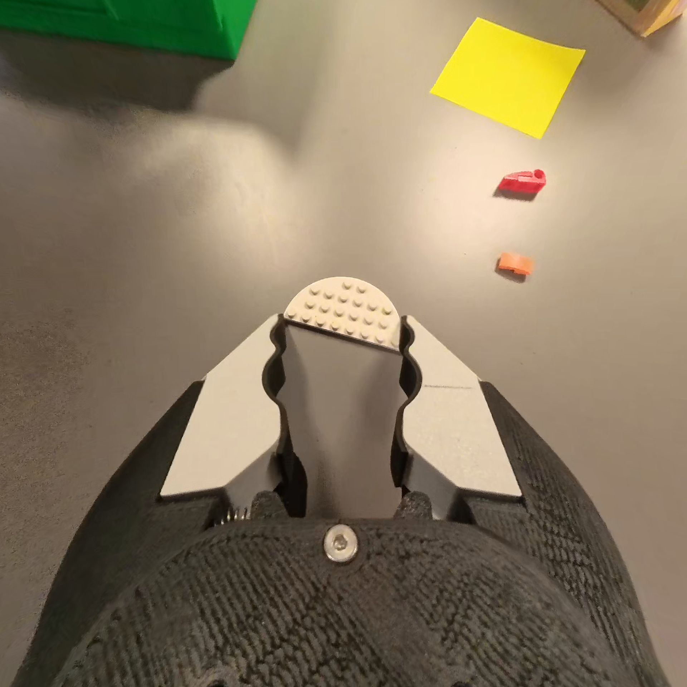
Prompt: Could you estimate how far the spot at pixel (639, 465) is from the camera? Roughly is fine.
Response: ~14 centimetres

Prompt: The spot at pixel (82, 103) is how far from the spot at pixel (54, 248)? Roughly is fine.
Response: ~10 centimetres

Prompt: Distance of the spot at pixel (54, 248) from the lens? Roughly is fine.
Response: ~16 centimetres

